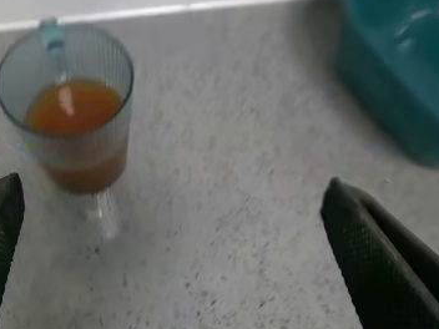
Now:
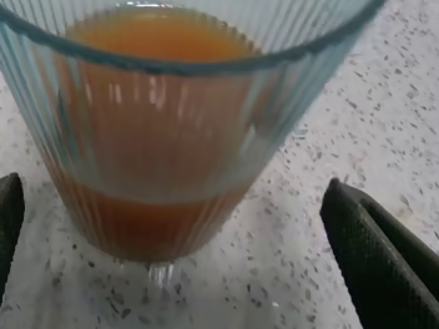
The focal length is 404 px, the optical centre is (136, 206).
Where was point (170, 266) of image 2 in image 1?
[102, 193]
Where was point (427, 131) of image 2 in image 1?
[224, 101]
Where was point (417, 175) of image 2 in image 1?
[218, 126]
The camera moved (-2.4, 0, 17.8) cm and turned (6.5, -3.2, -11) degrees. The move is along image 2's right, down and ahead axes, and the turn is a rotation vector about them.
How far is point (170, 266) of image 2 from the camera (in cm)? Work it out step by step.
Match in image 1: (102, 193)
Lens distortion: small
With the camera's turn undone = (102, 193) rotated by (-6.5, 3.2, 11) degrees = (123, 235)
Shift in x = 123 − 170 = -47 px
Pixels from centre = 123 − 136 = -13 px
Depth = (focal length × move right − pixels from centre × move ahead) ÷ shift = (404 × (-2.4) − (-13) × 17.8) ÷ (-47) = (-969.6 − (-231.4)) ÷ (-47) = -738.2 ÷ (-47) = 15.7 cm
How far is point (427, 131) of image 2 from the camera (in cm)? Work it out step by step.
Match in image 1: (224, 101)
Lens distortion: small
With the camera's turn undone = (224, 101) rotated by (-6.5, 3.2, 11) degrees = (260, 168)
Shift in x = 260 − 427 = -167 px
Pixels from centre = 260 − 136 = 124 px
Depth = (focal length × move right − pixels from centre × move ahead) ÷ shift = (404 × (-2.4) − 124 × 17.8) ÷ (-167) = (-969.6 − 2207.2) ÷ (-167) = -3176.8 ÷ (-167) = 19.0 cm
